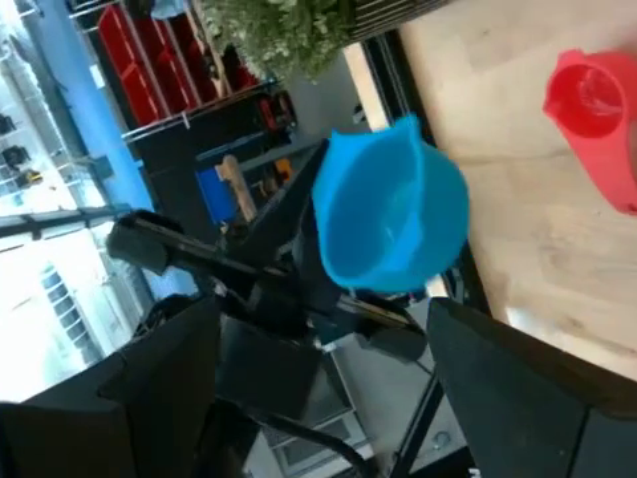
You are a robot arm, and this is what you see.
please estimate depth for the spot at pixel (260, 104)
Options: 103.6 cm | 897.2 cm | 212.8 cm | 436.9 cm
436.9 cm
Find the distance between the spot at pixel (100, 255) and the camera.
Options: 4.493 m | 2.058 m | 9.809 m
4.493 m
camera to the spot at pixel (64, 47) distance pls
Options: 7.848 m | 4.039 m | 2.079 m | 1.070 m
4.039 m
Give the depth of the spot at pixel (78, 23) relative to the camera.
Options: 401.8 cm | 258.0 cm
401.8 cm
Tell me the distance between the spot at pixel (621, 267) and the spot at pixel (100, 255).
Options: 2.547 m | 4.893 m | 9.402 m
4.893 m
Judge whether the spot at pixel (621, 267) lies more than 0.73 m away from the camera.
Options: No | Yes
No
